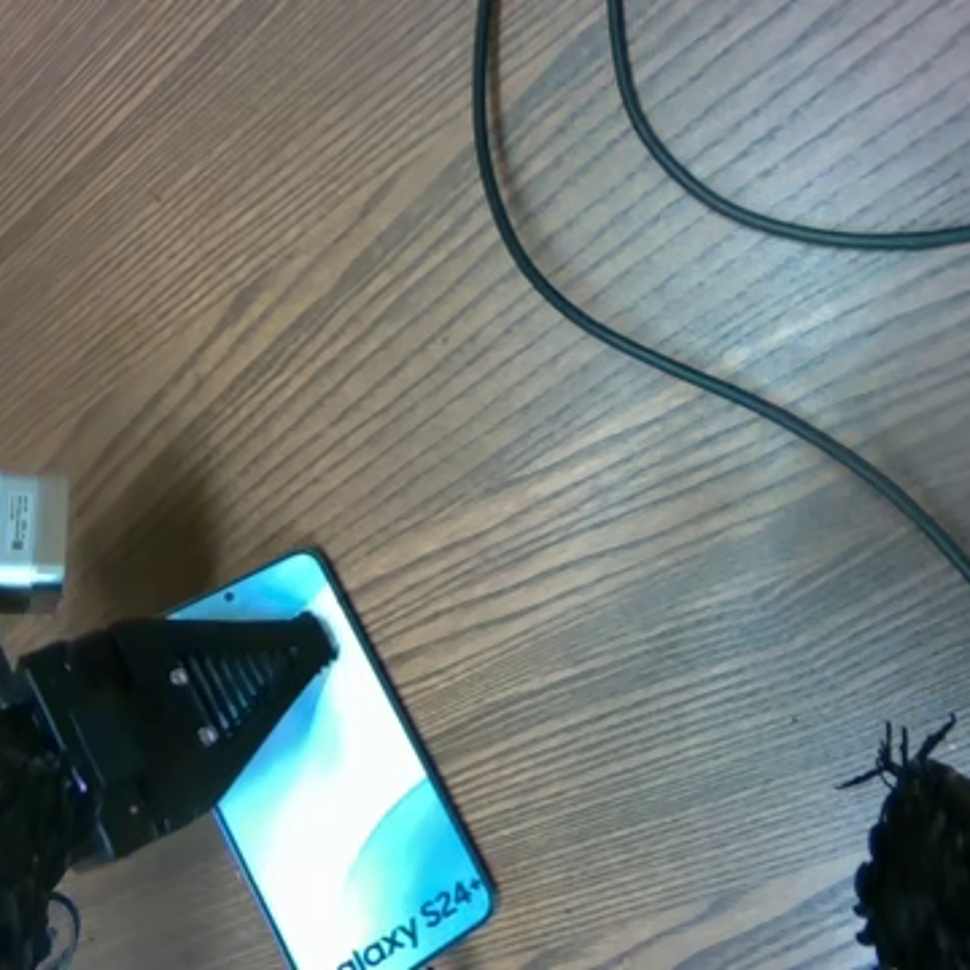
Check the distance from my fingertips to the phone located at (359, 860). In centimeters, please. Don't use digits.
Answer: twenty-nine centimetres
